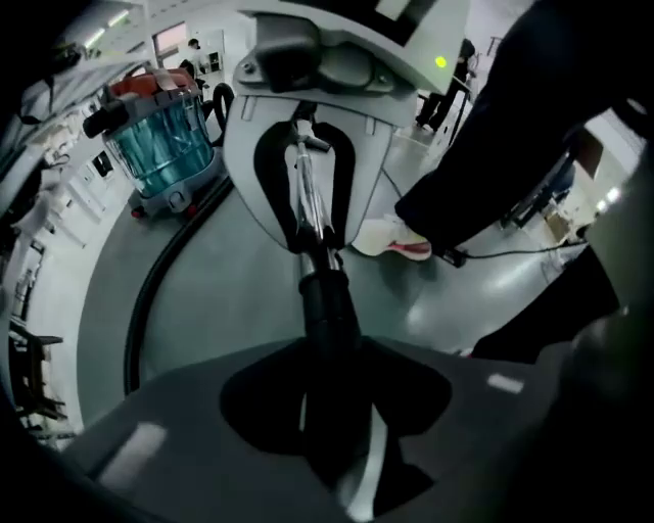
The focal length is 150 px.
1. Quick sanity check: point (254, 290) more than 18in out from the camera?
No.
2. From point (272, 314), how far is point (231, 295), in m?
0.101m.
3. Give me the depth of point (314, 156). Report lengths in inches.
24.7in.
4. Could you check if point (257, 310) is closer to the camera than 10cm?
No.
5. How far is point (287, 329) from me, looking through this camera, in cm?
28.7cm.
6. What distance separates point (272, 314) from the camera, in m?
0.296m.
